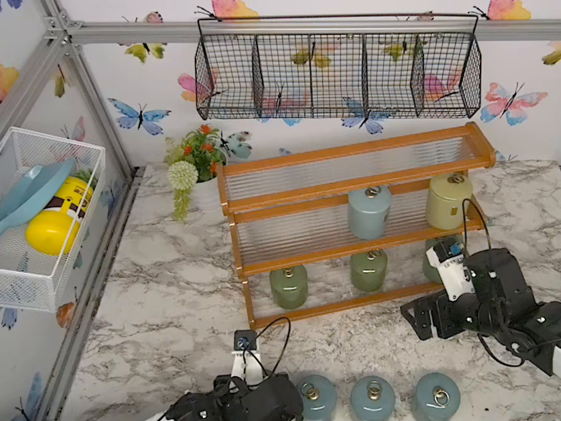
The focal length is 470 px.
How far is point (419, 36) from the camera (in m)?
0.941
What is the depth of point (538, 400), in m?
0.864
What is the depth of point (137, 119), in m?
1.149
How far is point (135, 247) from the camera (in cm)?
108.9
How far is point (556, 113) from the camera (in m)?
1.146
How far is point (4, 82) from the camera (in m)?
0.825
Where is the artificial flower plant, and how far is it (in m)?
(195, 156), 1.053 m
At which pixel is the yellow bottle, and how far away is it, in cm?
(54, 231), 71.0 cm
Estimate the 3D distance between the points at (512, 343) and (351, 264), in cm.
41.0
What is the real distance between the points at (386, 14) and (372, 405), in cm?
71.7
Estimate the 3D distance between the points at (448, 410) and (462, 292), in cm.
21.0
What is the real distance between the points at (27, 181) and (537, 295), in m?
1.005
